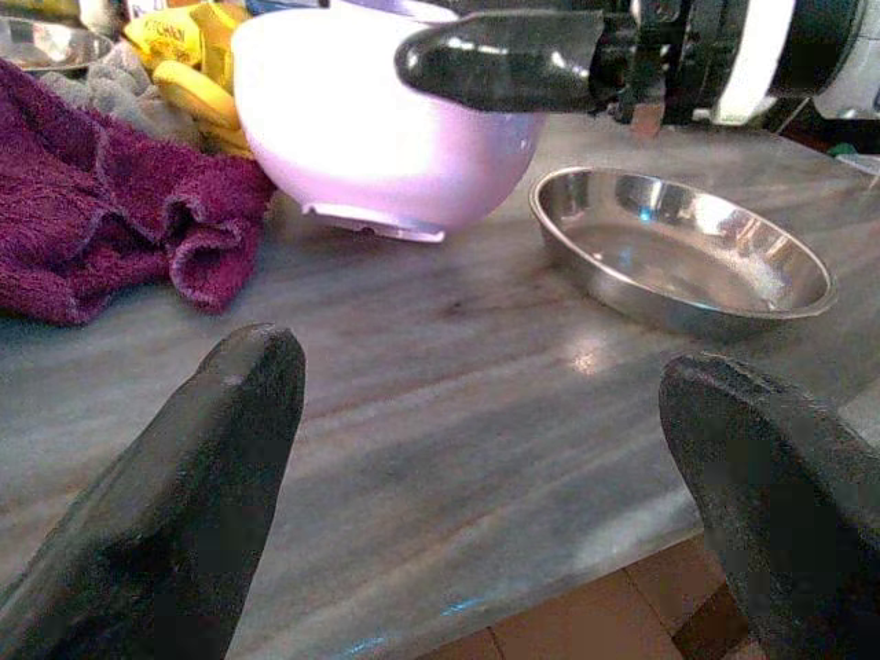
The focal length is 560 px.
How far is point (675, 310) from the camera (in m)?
0.249
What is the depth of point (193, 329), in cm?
20.8
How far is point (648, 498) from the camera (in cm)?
18.7
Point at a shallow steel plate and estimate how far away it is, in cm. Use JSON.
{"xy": [679, 246], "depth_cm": 33.9}
